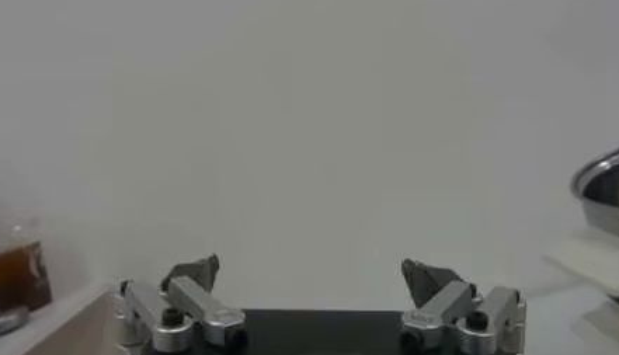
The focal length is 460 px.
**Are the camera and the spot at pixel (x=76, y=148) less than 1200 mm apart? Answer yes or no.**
yes

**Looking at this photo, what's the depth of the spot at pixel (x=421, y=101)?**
651 mm

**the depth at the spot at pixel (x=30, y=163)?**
689 mm

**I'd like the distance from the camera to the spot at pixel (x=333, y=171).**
671 mm

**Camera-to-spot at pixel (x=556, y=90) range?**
639 mm

